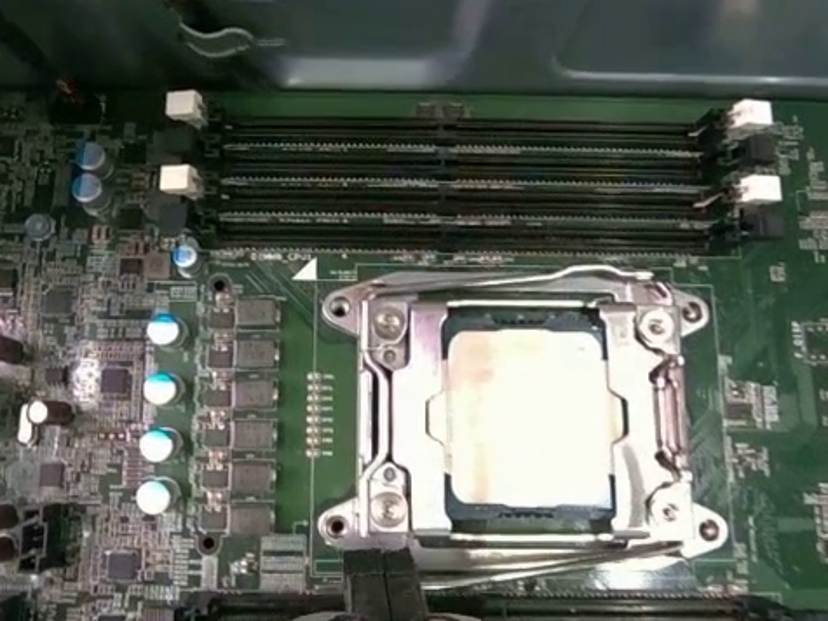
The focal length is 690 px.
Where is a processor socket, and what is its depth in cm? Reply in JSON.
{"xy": [522, 445], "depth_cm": 17.0}
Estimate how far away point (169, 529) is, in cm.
17.3
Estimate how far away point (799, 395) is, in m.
0.181
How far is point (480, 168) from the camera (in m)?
0.188
